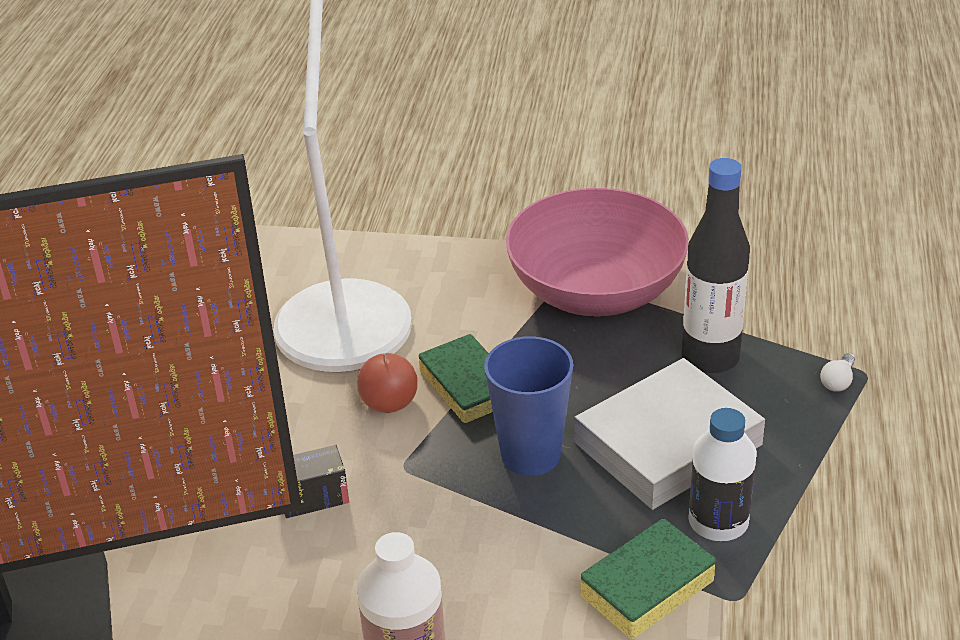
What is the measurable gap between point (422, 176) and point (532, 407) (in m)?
1.907

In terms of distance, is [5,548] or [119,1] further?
[119,1]

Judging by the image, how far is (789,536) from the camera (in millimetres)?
2329

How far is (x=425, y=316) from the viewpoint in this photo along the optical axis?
5.207 ft

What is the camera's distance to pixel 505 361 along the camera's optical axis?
137.7 centimetres

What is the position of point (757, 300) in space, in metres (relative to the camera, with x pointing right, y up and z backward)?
(0.531, 0.037, -2.801)

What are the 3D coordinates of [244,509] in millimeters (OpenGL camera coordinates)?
(-199, -160, -1237)

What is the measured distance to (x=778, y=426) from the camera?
1431mm

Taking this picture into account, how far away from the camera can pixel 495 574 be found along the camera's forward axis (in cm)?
129.8

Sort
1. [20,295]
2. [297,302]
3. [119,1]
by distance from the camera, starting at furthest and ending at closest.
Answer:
[119,1], [297,302], [20,295]

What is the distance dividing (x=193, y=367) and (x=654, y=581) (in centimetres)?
43.0

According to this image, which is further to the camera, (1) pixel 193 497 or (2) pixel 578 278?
(2) pixel 578 278

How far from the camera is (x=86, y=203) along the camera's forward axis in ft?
3.353

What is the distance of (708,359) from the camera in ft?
4.875

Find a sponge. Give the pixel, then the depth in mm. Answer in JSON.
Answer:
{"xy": [647, 578], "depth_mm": 1250}

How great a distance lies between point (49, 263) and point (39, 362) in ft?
0.296

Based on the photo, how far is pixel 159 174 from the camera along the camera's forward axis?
1023 millimetres

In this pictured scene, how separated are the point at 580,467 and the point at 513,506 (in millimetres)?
81
